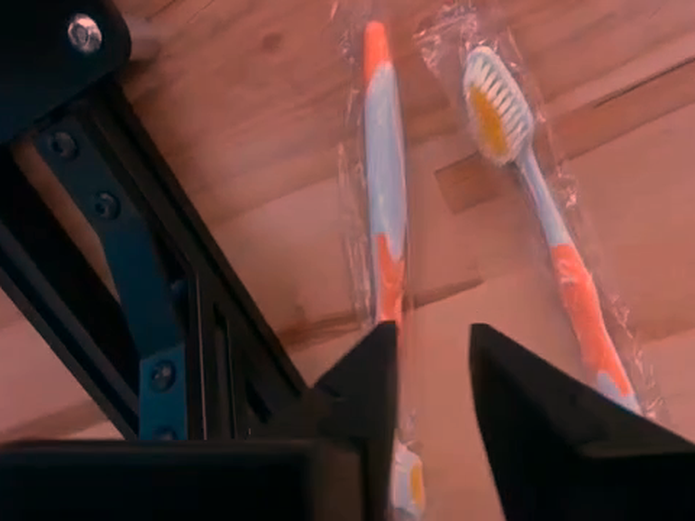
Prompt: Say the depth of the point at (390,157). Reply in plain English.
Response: The point at (390,157) is at a depth of 5.8 inches.

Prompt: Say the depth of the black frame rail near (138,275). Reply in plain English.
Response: The distance from the camera to the black frame rail near (138,275) is 6.0 inches.

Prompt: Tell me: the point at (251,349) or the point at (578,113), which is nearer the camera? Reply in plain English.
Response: Comparing the point at (251,349) and the point at (578,113), the smaller distance from the camera belongs to the point at (578,113).

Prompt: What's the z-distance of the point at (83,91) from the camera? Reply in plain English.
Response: The photo places the point at (83,91) at a depth of 5.6 inches.

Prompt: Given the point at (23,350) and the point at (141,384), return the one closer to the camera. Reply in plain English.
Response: From the camera's viewpoint, the closer of the point at (23,350) and the point at (141,384) is the point at (141,384).

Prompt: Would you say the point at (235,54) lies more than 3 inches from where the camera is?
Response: Yes

